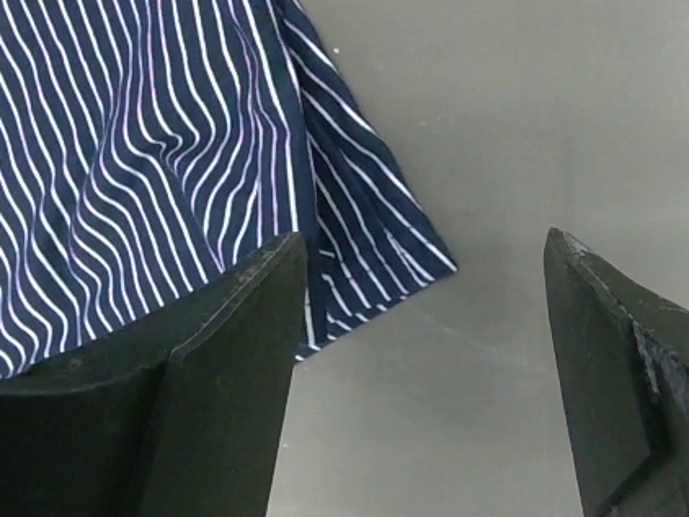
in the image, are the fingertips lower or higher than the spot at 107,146 Lower.
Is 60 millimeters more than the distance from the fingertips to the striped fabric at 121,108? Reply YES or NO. NO.
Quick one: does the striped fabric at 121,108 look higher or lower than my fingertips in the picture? Higher.
